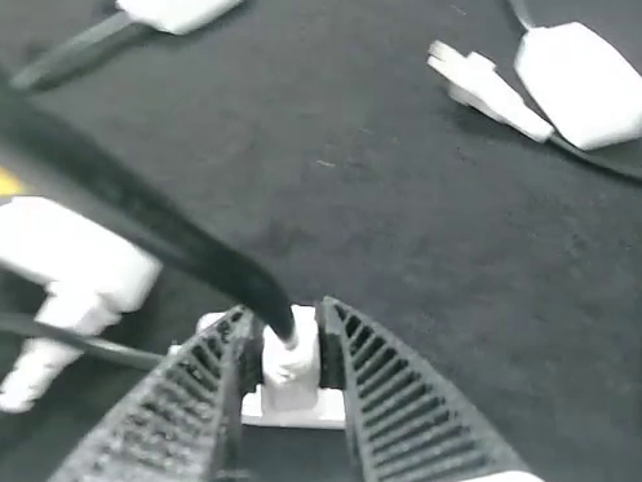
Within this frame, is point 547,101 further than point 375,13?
No

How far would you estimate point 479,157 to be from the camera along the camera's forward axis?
229 millimetres

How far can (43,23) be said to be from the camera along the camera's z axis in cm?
28.2

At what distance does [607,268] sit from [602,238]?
12 millimetres

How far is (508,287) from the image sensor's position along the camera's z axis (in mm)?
199

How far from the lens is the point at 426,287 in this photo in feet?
0.658

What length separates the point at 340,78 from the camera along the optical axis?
255mm

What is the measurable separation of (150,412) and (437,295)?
0.407ft

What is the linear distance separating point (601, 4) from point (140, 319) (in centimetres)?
24.9

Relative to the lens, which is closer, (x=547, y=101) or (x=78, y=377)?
(x=78, y=377)

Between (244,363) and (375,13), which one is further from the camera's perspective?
(375,13)

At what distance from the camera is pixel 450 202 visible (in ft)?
0.717

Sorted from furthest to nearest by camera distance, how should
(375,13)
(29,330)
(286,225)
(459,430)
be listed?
(375,13) → (286,225) → (29,330) → (459,430)

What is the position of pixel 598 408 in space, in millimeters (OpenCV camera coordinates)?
(84, 51, 177)

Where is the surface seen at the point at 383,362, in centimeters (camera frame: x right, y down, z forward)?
(1.2, 2.3, 11.0)

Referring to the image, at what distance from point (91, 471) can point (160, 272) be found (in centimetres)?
12.8

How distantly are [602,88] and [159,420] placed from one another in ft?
0.663

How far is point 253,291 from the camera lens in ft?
0.279

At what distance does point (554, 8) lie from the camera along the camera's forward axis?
0.274 m

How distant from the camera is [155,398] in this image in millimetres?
98

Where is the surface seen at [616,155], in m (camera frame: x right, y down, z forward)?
(0.116, -0.033, 0.228)

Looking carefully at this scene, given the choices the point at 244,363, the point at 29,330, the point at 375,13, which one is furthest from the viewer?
the point at 375,13

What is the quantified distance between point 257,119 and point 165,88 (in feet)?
0.146
